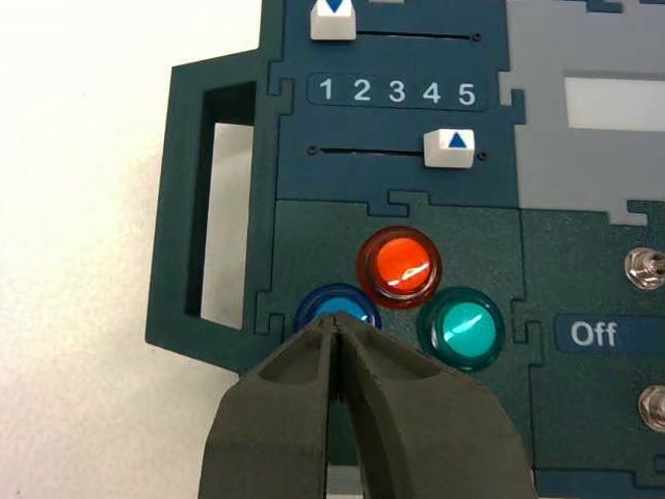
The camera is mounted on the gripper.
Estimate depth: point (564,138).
19.8 cm
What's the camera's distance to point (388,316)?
17.6 cm
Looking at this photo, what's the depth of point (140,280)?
25.8 cm
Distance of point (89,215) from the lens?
26.2 cm
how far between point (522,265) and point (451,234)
3.1 cm
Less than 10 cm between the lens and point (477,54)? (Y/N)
N
